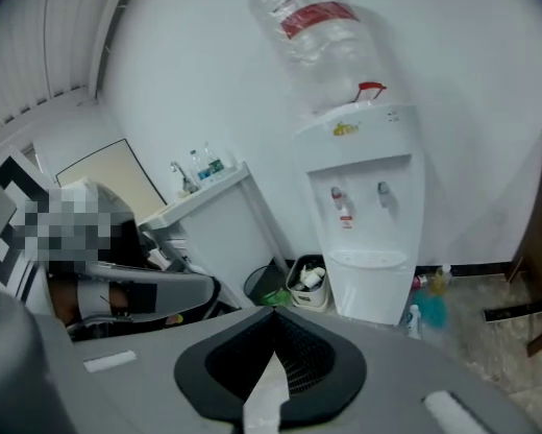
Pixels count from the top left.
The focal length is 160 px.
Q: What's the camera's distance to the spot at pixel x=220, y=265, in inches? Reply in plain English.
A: Roughly 27.0 in from the viewpoint.
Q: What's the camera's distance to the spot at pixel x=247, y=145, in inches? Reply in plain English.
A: Roughly 27.9 in from the viewpoint.
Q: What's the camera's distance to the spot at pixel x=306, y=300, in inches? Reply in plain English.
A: Roughly 27.1 in from the viewpoint.
